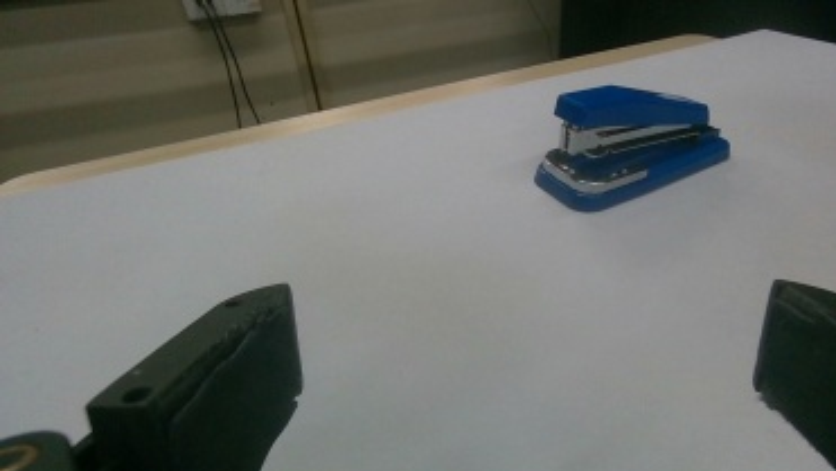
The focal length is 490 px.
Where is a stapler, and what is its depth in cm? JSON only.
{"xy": [641, 140], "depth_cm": 30.3}
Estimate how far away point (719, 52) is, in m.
0.52
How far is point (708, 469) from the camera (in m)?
0.16
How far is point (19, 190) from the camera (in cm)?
38.2
